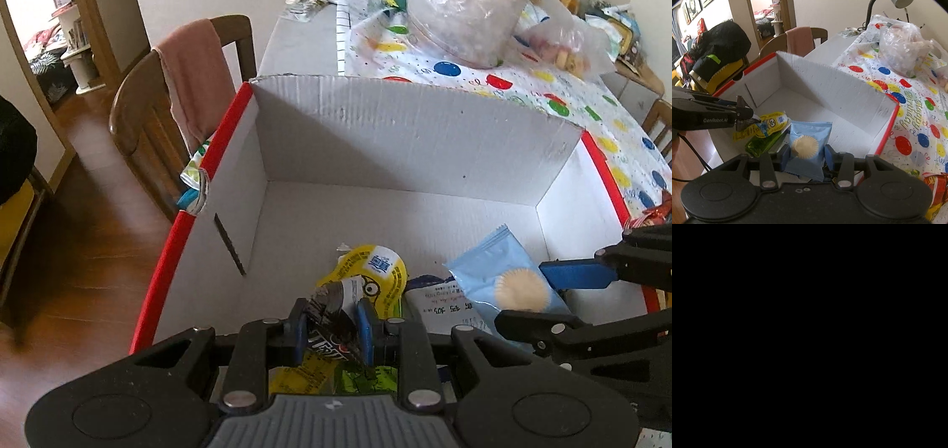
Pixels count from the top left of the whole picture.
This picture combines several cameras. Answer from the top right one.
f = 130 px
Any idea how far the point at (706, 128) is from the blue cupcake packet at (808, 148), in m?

0.111 metres.

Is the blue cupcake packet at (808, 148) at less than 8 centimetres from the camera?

No.

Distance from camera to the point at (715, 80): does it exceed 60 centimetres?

Yes.

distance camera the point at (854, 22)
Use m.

0.678 metres.

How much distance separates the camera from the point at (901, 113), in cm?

27.3 centimetres.

